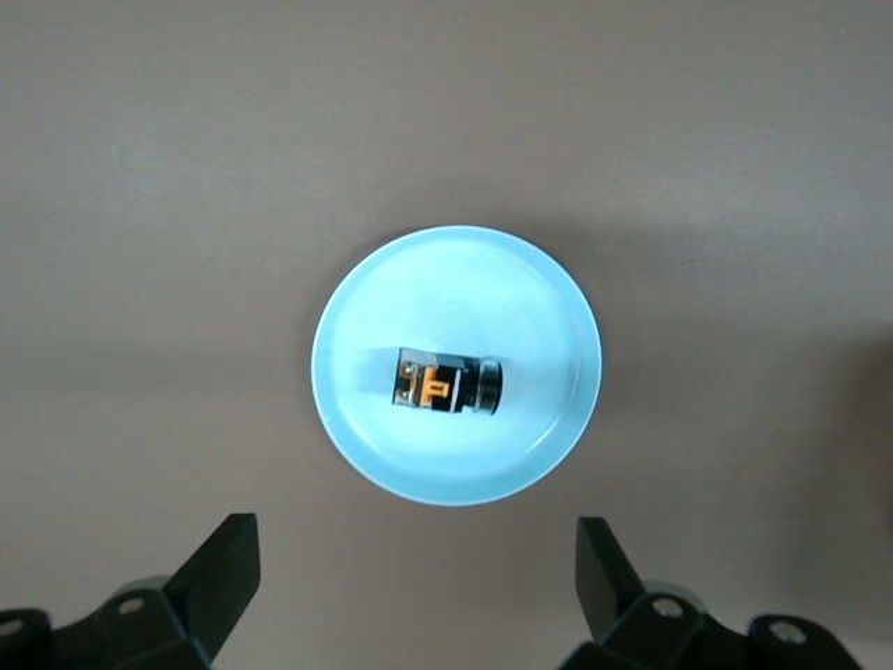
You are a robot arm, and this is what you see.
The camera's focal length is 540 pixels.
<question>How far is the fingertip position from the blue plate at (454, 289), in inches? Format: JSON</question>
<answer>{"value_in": 8.2}</answer>
